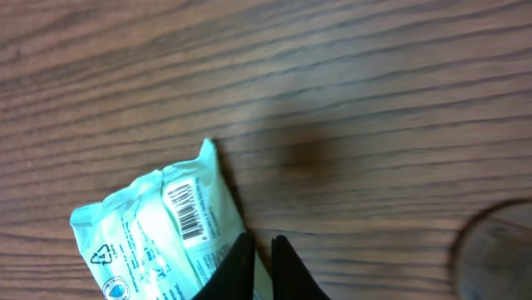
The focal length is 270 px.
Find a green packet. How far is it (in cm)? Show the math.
Pixel: (155, 234)
Opposite edges: (93, 275), (232, 200)
Span in pixels = sqrt((232 - 93)**2 + (275 - 200)**2) = 158 px
True span ~ 7.8 cm
Distance from the camera = focal length * true span / span in pixels = 270 * 7.8 / 158 = 13.3 cm
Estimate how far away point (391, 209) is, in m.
0.132
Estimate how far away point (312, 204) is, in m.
0.136
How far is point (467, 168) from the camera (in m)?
0.126
